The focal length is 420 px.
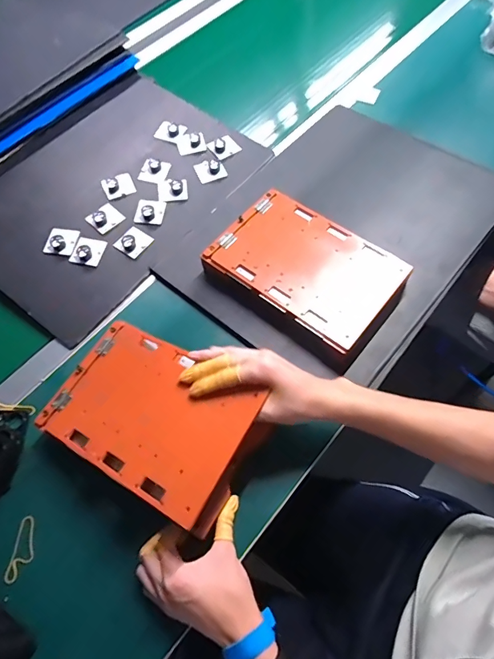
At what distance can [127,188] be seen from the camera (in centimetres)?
70.3

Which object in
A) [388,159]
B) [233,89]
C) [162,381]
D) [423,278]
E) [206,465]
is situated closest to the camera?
[206,465]

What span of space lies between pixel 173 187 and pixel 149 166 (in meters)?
0.065

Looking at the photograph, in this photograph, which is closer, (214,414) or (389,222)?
(214,414)

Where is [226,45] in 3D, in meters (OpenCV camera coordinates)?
(-0.069, -0.932, 1.373)

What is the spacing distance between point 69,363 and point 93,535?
8.92 inches

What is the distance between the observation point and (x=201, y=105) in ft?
5.098

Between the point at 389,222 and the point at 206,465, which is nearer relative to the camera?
the point at 206,465

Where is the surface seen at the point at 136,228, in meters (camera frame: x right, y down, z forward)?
(-0.178, -0.163, 0.672)

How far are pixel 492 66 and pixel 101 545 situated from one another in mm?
1053

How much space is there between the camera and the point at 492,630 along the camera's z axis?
393 mm

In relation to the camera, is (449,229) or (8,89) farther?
(8,89)

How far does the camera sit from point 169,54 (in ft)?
4.685

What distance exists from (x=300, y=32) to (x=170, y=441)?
1.360m

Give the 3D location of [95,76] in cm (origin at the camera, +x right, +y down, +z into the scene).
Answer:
(-28.6, -47.8, 78.8)

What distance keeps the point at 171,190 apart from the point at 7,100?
326mm

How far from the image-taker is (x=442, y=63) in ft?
2.704

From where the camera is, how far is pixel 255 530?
45.5cm

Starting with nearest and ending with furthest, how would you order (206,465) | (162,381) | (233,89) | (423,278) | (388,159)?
(206,465)
(162,381)
(423,278)
(388,159)
(233,89)

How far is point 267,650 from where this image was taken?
39.0 cm

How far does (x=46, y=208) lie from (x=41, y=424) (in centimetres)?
36.6

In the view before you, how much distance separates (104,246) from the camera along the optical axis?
25.71 inches

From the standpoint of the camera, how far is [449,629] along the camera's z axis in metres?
0.414
